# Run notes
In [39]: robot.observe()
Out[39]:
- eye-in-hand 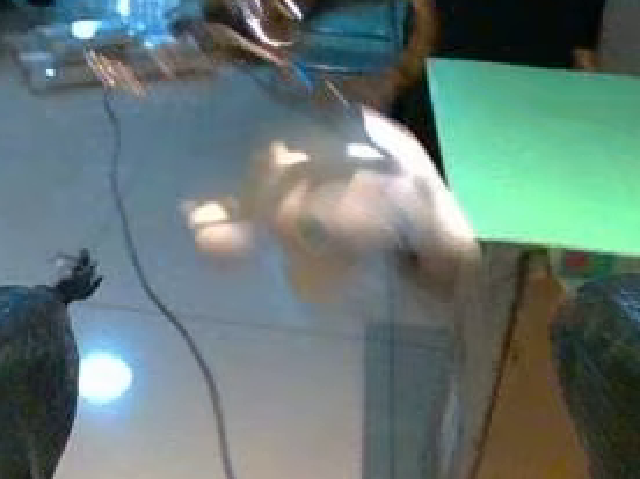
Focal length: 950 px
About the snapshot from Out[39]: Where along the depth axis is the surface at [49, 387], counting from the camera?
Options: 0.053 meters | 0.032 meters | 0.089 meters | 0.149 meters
0.089 meters
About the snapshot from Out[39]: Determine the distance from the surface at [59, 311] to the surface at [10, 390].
0.017 meters.
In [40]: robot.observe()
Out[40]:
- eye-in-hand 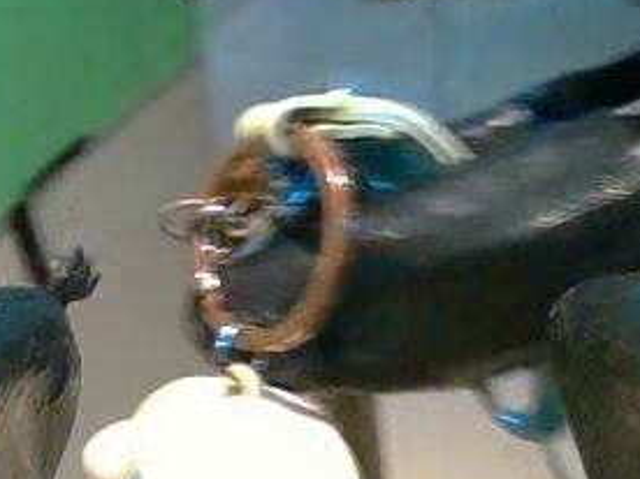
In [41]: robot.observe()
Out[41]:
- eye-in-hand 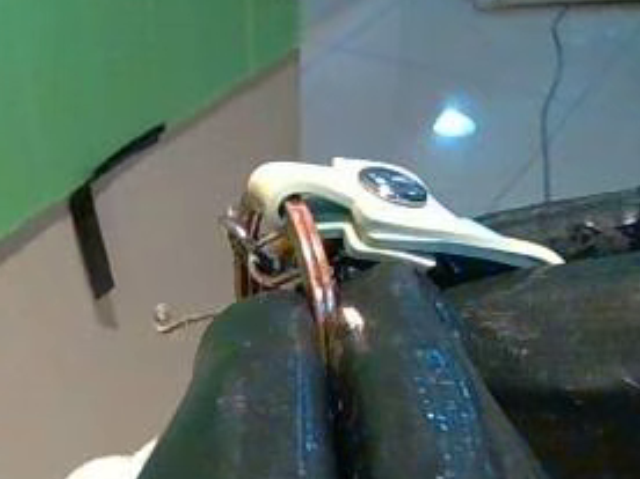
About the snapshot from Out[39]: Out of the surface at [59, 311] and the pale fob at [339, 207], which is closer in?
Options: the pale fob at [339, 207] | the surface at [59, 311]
the surface at [59, 311]
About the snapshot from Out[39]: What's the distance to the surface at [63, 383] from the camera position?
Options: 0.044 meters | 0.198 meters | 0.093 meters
0.093 meters
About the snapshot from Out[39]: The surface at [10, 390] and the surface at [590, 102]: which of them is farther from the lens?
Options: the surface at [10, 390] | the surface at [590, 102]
the surface at [590, 102]
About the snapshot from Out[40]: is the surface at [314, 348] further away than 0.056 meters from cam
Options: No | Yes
Yes
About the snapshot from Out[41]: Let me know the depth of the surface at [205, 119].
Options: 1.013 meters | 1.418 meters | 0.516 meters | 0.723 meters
0.723 meters
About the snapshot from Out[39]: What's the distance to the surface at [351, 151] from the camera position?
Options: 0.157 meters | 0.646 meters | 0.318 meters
0.157 meters
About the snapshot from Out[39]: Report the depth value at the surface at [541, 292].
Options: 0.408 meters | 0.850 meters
0.850 meters
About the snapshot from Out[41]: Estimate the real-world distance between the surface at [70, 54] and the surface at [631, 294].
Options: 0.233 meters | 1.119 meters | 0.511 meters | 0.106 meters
0.511 meters
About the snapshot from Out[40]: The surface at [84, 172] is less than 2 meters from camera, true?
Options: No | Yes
Yes
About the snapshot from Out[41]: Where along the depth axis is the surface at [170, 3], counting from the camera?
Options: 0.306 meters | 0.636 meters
0.636 meters
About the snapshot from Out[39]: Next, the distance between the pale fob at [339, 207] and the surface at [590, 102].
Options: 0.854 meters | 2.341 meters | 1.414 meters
0.854 meters
